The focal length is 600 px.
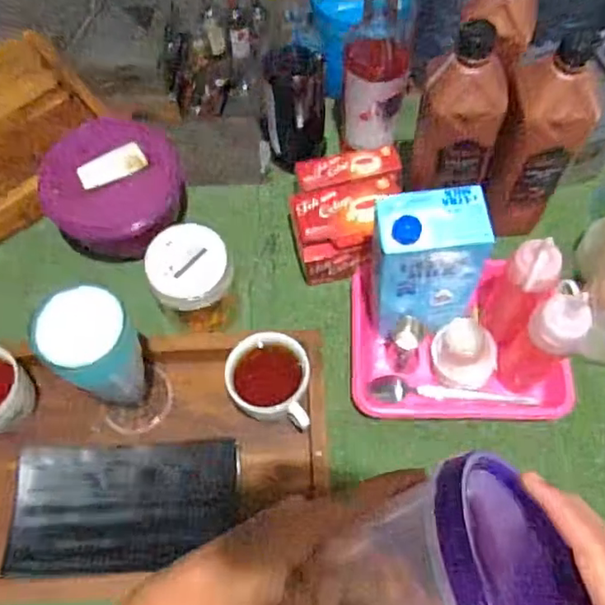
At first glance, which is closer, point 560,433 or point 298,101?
point 560,433

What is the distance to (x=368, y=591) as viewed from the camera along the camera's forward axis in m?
0.313

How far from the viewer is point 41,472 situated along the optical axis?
0.594 meters

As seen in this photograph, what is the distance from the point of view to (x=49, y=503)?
0.583 meters

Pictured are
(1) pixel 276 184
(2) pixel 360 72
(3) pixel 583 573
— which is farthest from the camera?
(1) pixel 276 184

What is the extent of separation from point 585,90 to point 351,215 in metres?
0.251

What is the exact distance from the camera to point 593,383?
61.9cm

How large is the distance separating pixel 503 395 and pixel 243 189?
0.407 meters

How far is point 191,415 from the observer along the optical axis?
0.632 m

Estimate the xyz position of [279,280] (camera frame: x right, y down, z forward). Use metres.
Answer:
(-0.027, -0.026, 0.724)

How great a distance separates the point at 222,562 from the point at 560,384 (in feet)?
1.387

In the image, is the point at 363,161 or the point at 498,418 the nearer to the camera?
the point at 498,418

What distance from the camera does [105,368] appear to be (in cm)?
51.2

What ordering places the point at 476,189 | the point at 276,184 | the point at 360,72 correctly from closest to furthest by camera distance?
the point at 476,189 < the point at 360,72 < the point at 276,184

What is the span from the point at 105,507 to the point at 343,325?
1.027 feet

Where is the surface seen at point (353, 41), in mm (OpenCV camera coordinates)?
(53, -275, 638)

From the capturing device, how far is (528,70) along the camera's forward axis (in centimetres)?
54.8

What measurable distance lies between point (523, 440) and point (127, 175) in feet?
1.677

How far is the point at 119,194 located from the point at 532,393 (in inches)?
19.95

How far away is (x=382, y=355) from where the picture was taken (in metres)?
0.668

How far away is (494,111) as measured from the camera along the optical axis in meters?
0.561

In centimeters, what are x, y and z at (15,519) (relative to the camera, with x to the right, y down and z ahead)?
(-27.5, 20.8, 57.4)
